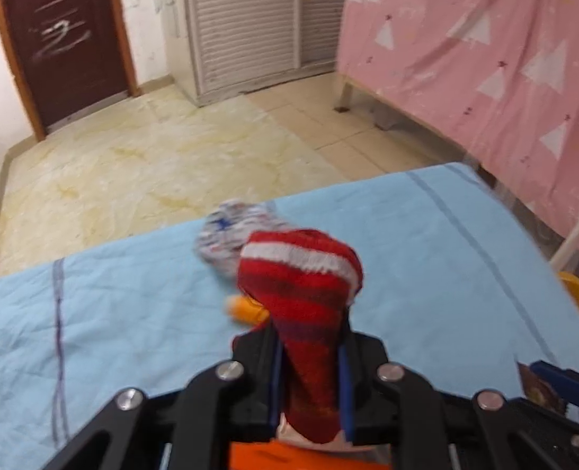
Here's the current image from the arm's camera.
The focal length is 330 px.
The real-world distance between the spot at (235,311) and the spot at (285,200) is approximately 0.125 m.
The spot at (126,211) lies at roughly 1.364 m from the camera.
In camera coordinates, the spot at (272,374) has a depth of 0.078 m.
As the crow flies, the spot at (272,374) to the spot at (227,113) is 1.997 m.
